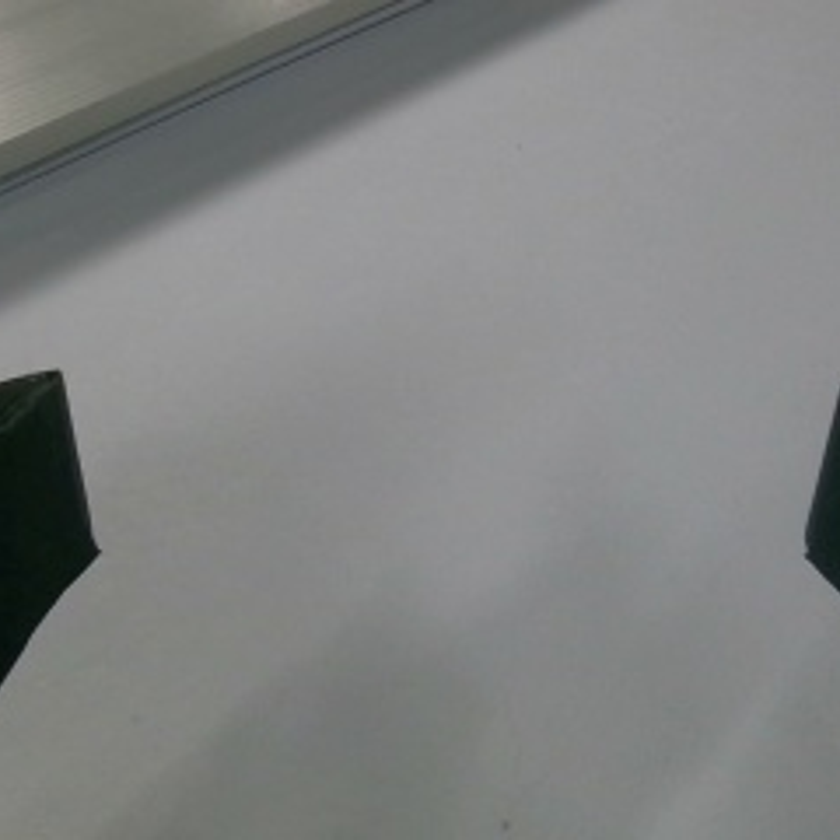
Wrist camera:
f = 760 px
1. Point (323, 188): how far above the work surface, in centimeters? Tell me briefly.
Relative to the work surface, the height of point (323, 188) is 0cm.
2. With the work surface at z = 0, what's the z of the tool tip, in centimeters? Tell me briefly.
To bring its tips level with the work surface, the hand must descend 5cm.
